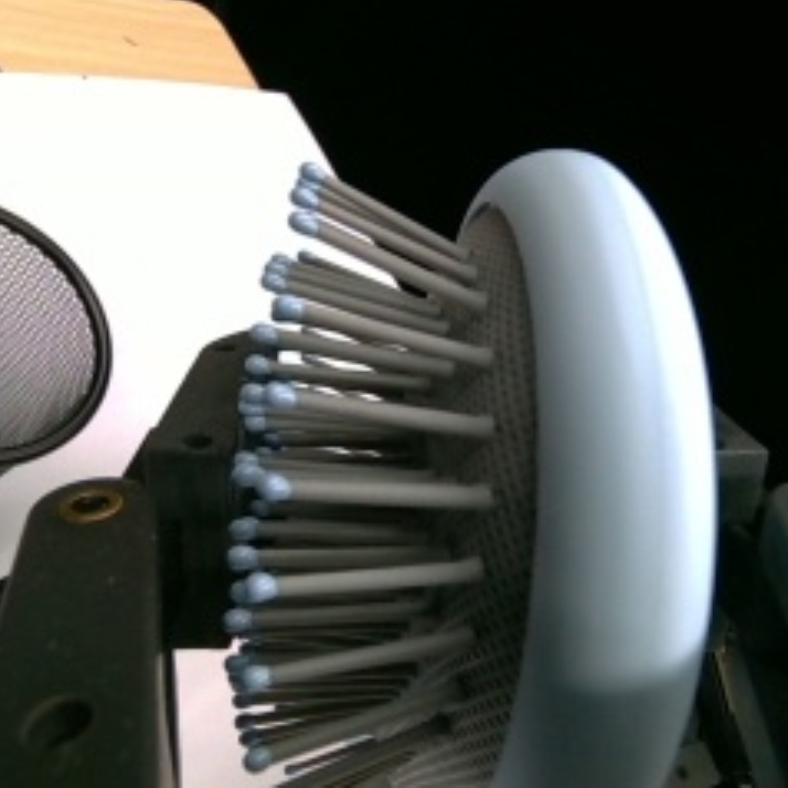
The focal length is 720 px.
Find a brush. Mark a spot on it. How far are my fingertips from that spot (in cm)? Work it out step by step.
Where the fingertips would meet: at (439, 431), depth ≈ 11.2 cm
Brush: at (475, 531), depth ≈ 8.1 cm
Forward = object depth − fingertip depth = 8.1 − 11.2 = -3.1 cm
Right of the fingertips ≈ 0.1 cm
Down from the fingertips ≈ 0.9 cm
Distance = √(forward² + right² + down²) = √((-3.1)² + 0.1² + 0.9²) = 3.2 cm
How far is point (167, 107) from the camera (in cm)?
46.2
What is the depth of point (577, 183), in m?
0.08
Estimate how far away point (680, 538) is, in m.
0.06
